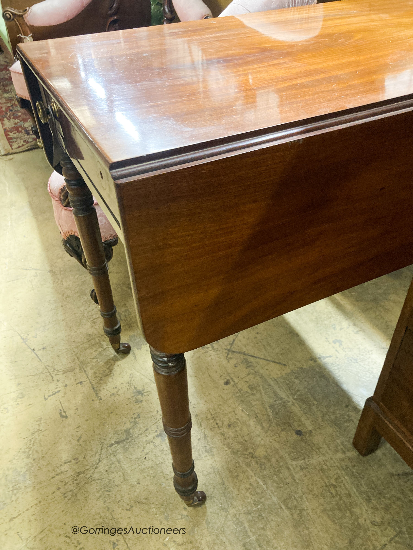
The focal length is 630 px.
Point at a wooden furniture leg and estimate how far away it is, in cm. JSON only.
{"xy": [93, 250], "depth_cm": 163.6}
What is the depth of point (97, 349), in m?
1.815
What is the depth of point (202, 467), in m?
1.527
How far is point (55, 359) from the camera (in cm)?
178.4
